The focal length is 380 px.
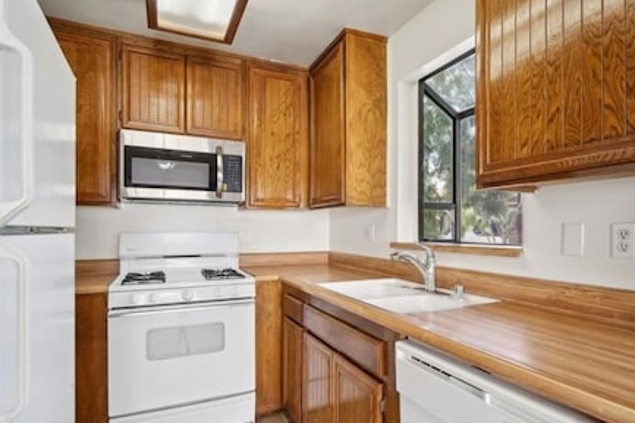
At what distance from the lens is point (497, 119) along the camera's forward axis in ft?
3.88

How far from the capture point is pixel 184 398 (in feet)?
6.89

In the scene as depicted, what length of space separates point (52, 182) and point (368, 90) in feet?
5.68

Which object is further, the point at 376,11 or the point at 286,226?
the point at 286,226

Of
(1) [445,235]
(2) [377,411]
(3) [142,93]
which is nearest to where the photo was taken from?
(2) [377,411]

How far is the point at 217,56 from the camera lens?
2660 millimetres

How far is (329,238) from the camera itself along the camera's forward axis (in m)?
3.16

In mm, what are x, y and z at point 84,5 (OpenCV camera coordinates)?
(-1219, -1081, 2156)

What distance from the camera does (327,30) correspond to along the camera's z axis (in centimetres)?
230

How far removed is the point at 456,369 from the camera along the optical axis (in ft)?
3.02

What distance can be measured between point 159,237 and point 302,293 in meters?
1.17

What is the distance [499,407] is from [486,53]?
3.46ft

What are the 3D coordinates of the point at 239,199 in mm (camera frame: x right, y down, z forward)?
(-515, -77, 2626)

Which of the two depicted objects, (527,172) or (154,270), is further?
(154,270)

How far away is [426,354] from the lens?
1.04 meters

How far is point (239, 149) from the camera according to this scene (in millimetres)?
2642

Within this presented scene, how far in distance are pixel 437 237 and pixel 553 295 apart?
0.90 metres

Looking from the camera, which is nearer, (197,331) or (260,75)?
(197,331)

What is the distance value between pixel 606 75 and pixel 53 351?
1636 millimetres

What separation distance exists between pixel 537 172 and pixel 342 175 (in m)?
1.34

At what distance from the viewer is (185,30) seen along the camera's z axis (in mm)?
2096

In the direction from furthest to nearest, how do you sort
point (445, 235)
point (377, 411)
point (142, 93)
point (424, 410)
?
point (142, 93), point (445, 235), point (377, 411), point (424, 410)

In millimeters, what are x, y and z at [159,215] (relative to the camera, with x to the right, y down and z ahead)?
(-1085, 34, 2720)
